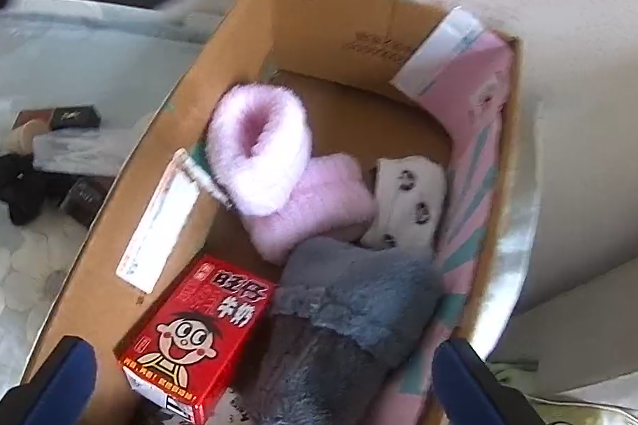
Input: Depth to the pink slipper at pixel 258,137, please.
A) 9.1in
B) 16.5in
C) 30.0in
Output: A) 9.1in
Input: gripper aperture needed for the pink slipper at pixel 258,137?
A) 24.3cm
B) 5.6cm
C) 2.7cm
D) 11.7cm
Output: B) 5.6cm
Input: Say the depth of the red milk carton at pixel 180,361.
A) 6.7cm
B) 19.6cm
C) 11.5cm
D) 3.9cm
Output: B) 19.6cm
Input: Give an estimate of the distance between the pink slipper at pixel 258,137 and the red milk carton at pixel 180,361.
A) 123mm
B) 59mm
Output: A) 123mm
